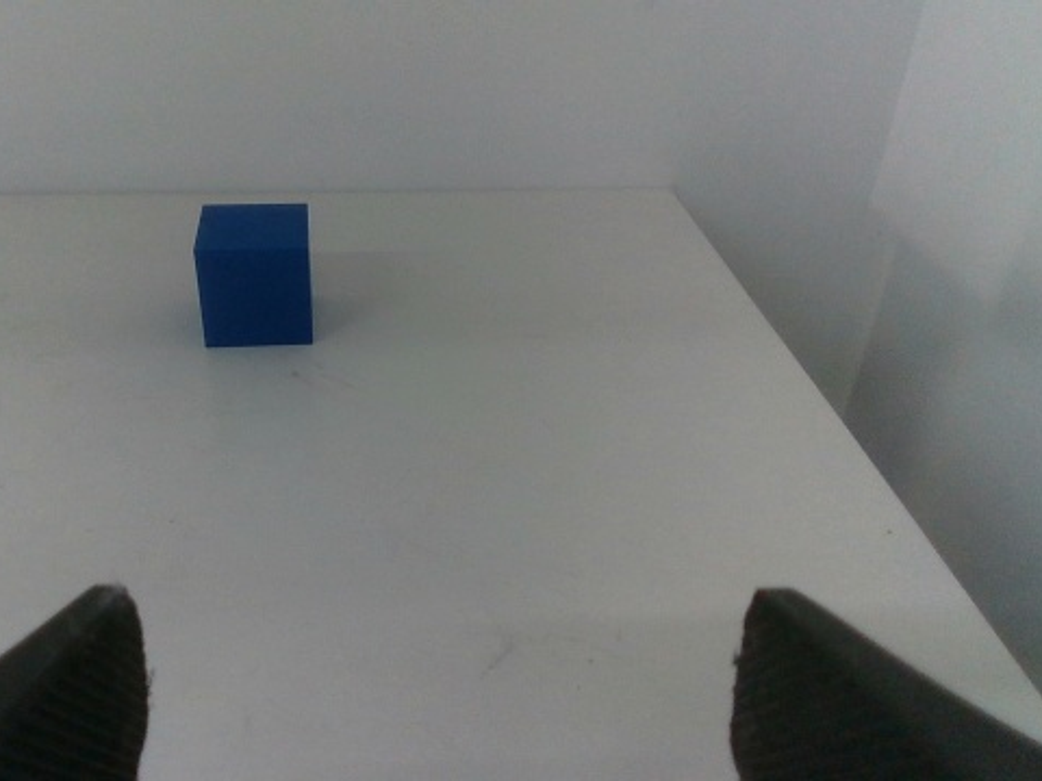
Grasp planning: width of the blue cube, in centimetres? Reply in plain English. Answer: I'd say 5.0 cm.
